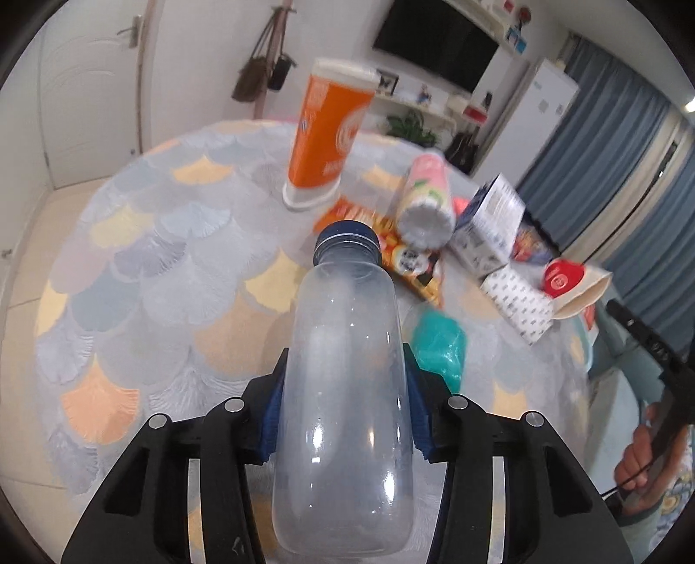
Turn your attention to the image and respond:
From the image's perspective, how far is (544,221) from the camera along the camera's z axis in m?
2.292

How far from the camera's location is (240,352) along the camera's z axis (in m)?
0.141

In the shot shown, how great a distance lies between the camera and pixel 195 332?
13.7cm

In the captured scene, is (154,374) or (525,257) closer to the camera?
(154,374)

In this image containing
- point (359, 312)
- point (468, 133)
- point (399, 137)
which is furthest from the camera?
point (468, 133)

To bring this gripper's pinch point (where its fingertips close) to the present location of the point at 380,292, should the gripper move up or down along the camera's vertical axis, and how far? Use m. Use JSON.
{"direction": "up", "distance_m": 0.033}

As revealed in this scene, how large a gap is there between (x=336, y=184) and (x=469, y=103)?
2365 millimetres

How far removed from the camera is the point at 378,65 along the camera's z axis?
53.59 inches

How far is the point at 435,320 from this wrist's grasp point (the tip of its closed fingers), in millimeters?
68

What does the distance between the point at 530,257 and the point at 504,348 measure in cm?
16.2

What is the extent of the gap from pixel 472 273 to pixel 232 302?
218 millimetres

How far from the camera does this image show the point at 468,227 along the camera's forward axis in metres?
0.220

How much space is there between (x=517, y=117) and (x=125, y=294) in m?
2.908

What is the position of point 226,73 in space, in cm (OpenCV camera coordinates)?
(-70.7, -123.8, 105.0)

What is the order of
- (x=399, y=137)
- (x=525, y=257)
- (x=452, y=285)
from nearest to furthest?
(x=452, y=285), (x=525, y=257), (x=399, y=137)

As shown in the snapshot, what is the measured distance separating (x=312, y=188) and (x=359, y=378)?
173 millimetres

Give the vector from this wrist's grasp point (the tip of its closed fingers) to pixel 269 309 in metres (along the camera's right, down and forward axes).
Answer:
(-0.050, -0.021, 0.032)

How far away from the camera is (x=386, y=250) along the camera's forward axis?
8.34 inches

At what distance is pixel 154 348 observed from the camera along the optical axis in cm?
12.1

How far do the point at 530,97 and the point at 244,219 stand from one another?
112.19 inches

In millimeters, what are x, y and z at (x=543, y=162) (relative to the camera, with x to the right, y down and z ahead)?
(2119, -1359, 2098)

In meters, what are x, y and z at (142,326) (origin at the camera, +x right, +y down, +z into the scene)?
(-0.124, 0.023, 0.124)

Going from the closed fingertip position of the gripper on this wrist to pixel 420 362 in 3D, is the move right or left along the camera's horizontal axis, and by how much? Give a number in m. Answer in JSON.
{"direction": "right", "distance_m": 0.041}

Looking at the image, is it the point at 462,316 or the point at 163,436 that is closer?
the point at 163,436

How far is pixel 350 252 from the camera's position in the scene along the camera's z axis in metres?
0.135

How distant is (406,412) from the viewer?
8.0cm
